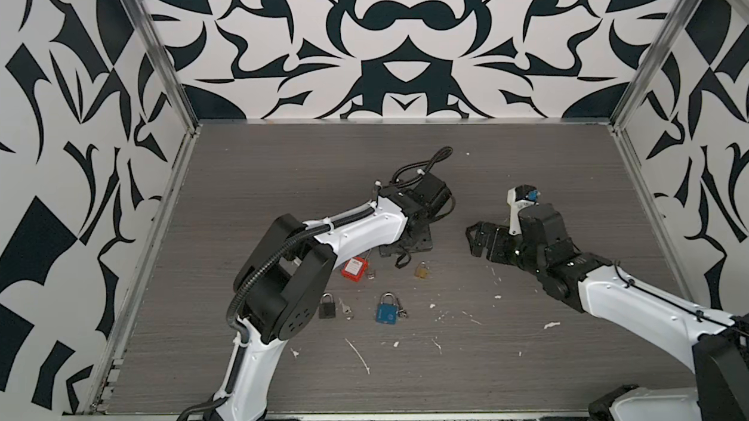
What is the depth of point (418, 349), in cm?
86.3
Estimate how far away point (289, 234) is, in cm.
57.6
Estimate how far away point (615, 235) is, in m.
1.021
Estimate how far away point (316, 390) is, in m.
0.822
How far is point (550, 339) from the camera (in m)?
0.875
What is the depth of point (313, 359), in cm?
85.3
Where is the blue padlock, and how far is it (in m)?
(387, 310), 0.905 m
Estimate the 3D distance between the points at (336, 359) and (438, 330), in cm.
20.4
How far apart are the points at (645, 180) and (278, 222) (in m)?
1.027
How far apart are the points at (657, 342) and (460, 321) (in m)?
0.415
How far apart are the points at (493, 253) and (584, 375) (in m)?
0.288
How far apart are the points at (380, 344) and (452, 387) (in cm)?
15.1
